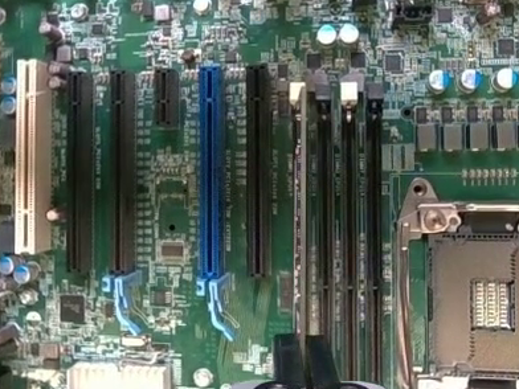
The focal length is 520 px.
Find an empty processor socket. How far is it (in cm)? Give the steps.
Pixel: (497, 301)
Edges: (493, 236), (493, 376)
Apparent size = 376 - 236 = 140 px
True size ~ 5.7 cm
Distance from the camera = focal length * true size / apparent size = 520 * 5.7 / 140 = 21.2 cm
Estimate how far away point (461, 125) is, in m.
0.215
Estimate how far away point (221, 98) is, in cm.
22.9
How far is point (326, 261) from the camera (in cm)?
22.1
